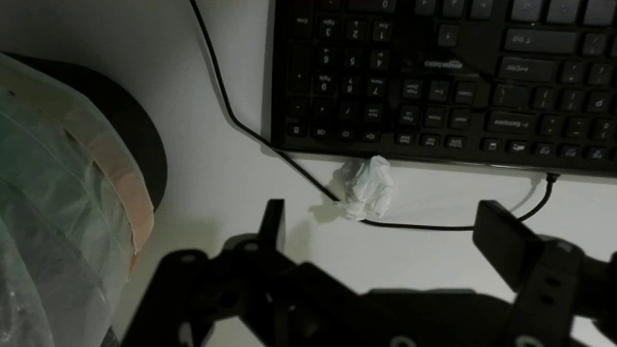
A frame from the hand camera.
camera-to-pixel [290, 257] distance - 34.8 centimetres.
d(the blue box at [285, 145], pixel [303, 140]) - Not in this picture.
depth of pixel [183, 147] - 31.3 centimetres.
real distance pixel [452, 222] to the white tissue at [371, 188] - 10.0 centimetres.
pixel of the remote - Remote not found.
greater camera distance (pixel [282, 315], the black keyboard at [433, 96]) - The black keyboard at [433, 96].
